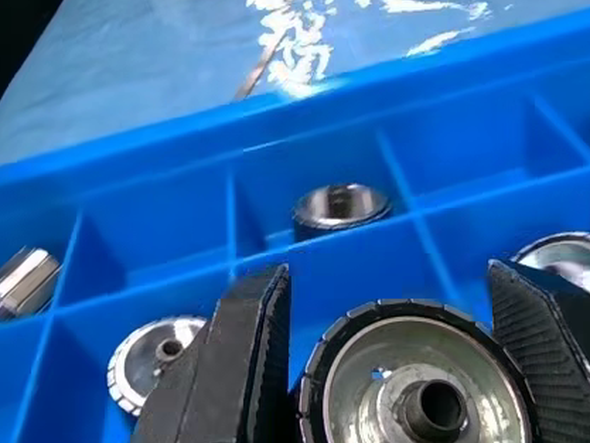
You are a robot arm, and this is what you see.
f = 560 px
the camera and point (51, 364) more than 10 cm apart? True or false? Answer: True
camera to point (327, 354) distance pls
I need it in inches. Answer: 3.1 in
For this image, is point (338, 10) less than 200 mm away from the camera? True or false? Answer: False
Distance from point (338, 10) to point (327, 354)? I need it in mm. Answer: 364 mm
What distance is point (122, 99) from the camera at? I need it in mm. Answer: 369 mm
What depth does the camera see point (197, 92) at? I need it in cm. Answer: 35.2 cm
